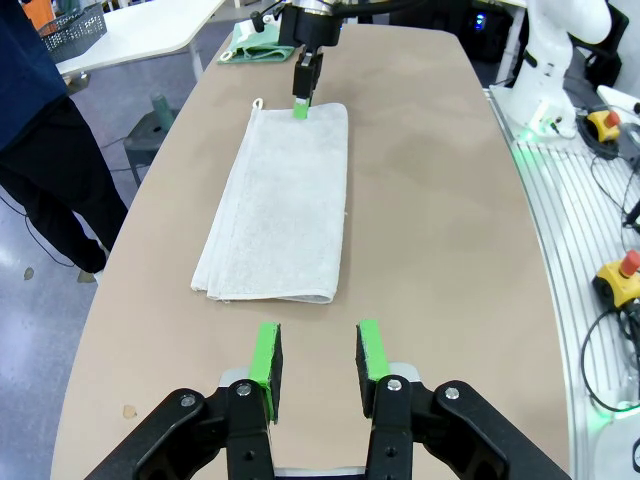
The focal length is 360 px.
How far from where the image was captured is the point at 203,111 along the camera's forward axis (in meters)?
0.63

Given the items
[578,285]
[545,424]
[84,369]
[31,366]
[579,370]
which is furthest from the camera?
[31,366]

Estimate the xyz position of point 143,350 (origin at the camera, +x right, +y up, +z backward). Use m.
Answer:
(-0.205, -0.122, -0.381)

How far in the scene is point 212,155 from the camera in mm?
556

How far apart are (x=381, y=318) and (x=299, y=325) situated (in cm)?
9.1

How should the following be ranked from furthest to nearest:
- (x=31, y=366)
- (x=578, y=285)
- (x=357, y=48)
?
1. (x=31, y=366)
2. (x=357, y=48)
3. (x=578, y=285)

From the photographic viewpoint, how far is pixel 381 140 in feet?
1.82

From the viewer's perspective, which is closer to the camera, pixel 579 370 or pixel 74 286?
pixel 579 370

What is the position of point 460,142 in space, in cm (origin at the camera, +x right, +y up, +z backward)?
(23.5, 17.3, -55.3)

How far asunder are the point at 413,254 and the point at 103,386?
0.41 m

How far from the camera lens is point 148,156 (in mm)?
1325

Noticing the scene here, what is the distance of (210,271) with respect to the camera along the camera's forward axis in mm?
435

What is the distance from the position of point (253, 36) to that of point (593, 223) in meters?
0.87

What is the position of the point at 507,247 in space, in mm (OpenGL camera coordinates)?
(251, -1, -438)

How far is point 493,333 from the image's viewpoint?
0.38 metres

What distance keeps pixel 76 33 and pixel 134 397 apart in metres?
1.26

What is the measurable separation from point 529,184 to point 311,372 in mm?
621

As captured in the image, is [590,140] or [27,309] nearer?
[590,140]

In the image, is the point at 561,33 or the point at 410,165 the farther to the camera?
the point at 561,33

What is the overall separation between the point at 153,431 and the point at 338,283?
35.5cm

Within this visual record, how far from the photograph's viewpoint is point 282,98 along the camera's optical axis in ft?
2.08

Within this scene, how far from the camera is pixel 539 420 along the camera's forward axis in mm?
314

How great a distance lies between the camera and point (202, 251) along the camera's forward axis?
17.88 inches
